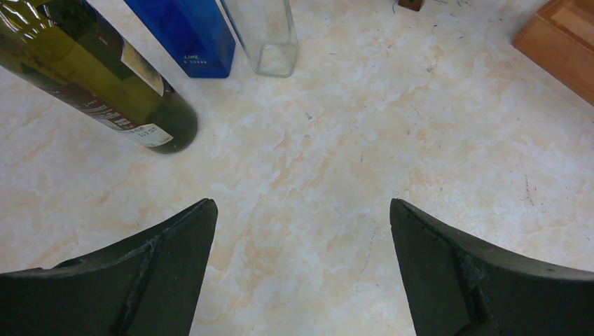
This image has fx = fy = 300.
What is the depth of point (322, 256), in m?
0.317
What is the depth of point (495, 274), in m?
0.067
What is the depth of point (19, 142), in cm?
41.1
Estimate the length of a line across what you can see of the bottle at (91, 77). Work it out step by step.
Real size ≈ 7.1 cm
Endpoints: (74, 107), (118, 33)
Size in the image = sqrt((118 - 74)^2 + (107 - 33)^2) = 86 px
